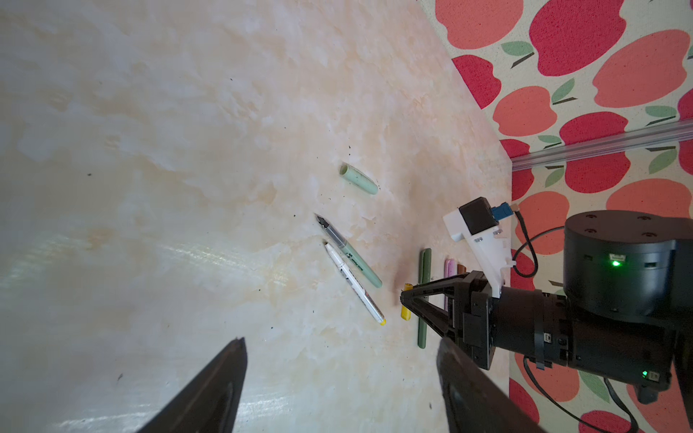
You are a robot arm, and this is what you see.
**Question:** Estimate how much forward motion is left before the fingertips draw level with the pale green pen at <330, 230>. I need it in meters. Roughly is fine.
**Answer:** 0.16 m

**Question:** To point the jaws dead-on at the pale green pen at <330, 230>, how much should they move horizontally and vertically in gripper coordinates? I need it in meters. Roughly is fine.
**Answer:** 0.01 m to the left, 0.04 m down

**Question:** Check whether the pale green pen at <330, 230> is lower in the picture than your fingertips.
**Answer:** no

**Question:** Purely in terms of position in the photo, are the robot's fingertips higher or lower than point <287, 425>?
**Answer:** higher

